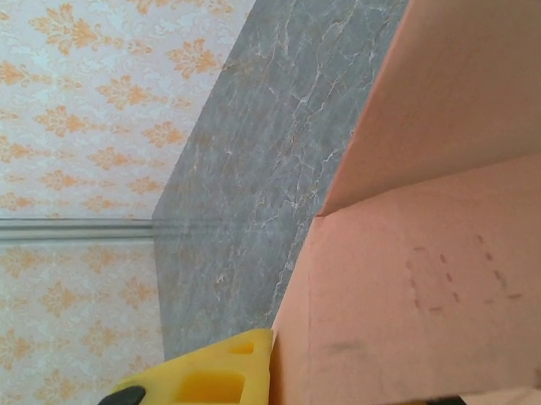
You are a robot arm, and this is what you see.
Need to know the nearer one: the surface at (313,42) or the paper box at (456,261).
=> The paper box at (456,261), by the look of it.
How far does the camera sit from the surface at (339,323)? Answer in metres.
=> Its depth is about 0.063 m.
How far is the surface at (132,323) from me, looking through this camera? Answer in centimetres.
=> Estimated at 69.0 cm.
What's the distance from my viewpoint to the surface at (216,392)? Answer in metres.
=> Close to 0.070 m.
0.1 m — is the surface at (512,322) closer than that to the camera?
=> yes
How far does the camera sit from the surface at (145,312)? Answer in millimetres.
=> The camera is 709 mm from the surface at (145,312).
